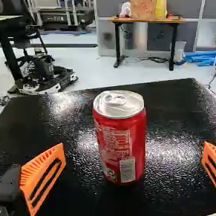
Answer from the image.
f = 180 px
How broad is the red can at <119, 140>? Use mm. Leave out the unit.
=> 55
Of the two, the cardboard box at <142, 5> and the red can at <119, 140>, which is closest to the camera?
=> red can
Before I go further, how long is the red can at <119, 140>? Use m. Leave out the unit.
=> 0.113
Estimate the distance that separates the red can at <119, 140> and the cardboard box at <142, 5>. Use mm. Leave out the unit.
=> 2417
